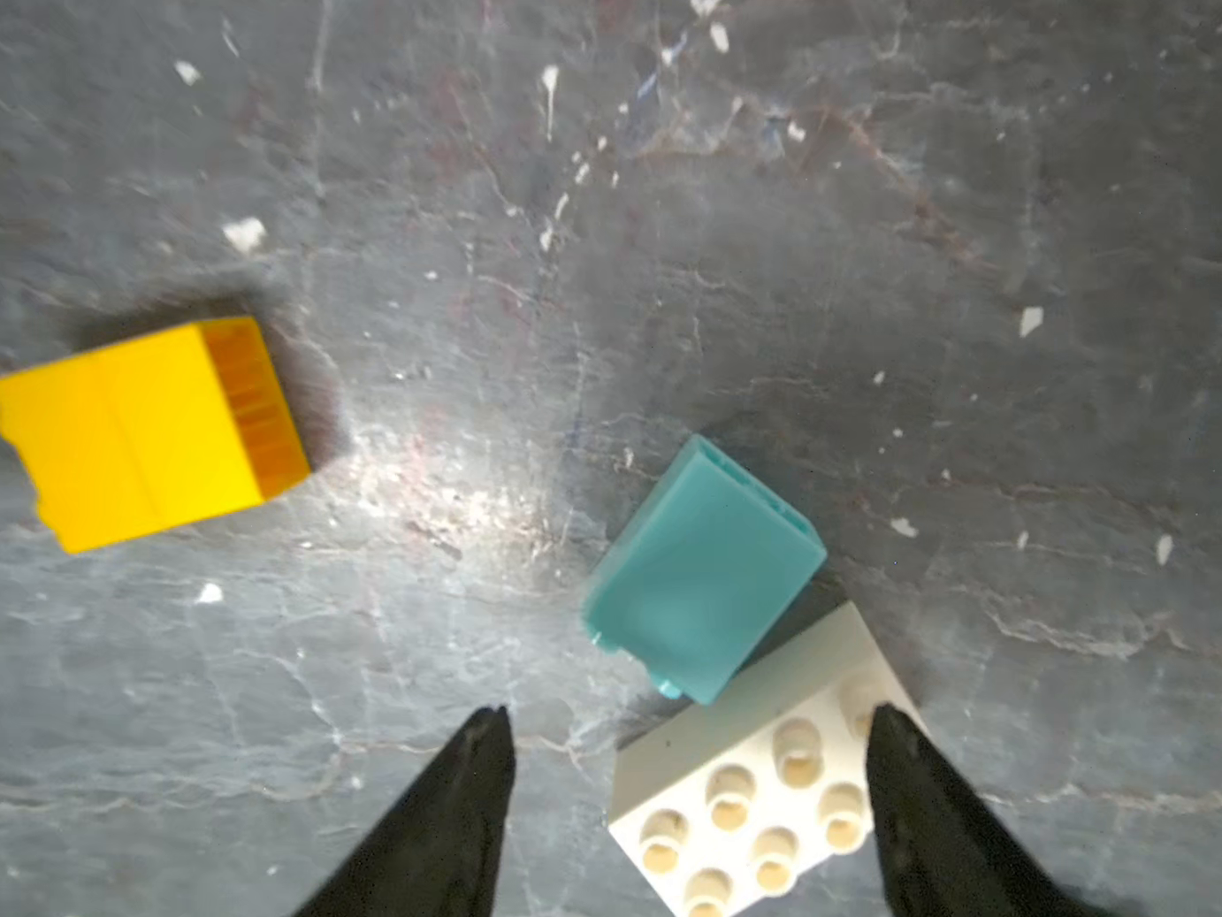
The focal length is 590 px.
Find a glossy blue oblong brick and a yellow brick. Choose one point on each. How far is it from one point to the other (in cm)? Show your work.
Glossy blue oblong brick: at (714, 559), depth ≈ 11.2 cm
Yellow brick: at (154, 437), depth ≈ 10.5 cm
Offset in the image plane ≈ 10.2 cm
Depth offset = 11.2 - 10.5 = 0.7 cm
Straight-line distance = √(offset in the image plane² + depth offset²) = √(10.2² + 0.7²) = 10.2 cm
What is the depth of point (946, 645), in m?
0.135
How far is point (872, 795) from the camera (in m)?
0.090
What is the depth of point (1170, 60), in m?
0.113
